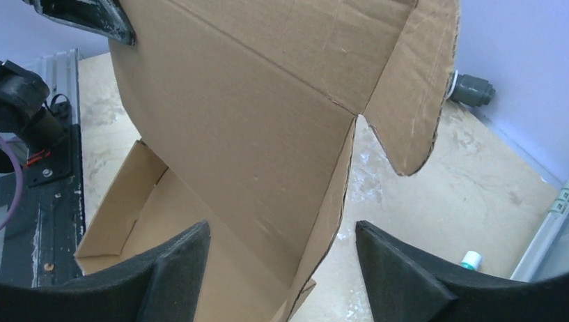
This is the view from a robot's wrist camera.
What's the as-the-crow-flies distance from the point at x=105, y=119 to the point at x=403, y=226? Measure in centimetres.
58.9cm.
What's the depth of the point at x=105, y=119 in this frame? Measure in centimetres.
60.7cm.
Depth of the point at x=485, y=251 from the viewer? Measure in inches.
16.4in.
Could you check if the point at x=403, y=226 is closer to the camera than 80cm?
Yes.
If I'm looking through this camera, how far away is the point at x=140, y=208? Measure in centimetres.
40.3cm.
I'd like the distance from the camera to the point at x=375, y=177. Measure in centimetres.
49.8cm.
